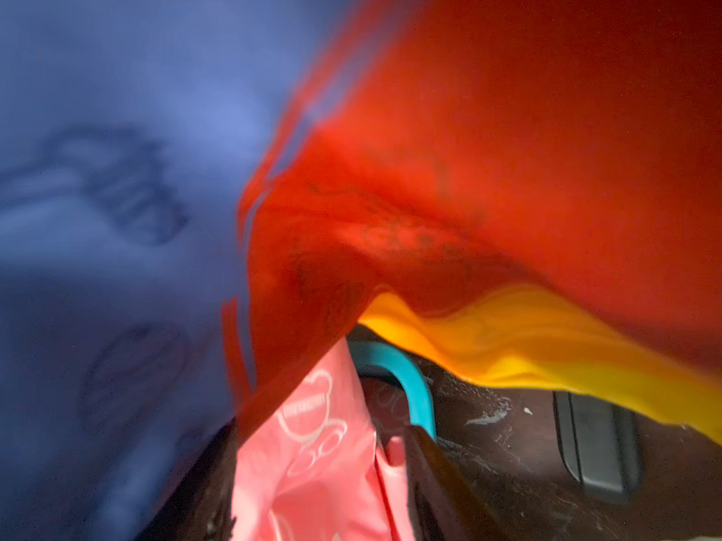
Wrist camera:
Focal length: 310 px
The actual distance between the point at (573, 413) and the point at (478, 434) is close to 3.2 in.
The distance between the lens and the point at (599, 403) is 8.0 in.
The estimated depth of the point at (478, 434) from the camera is 10.6 in.
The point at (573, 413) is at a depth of 8.2 in.
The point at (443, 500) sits 2.8 in from the camera.
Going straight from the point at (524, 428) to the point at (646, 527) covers 2.8 in.
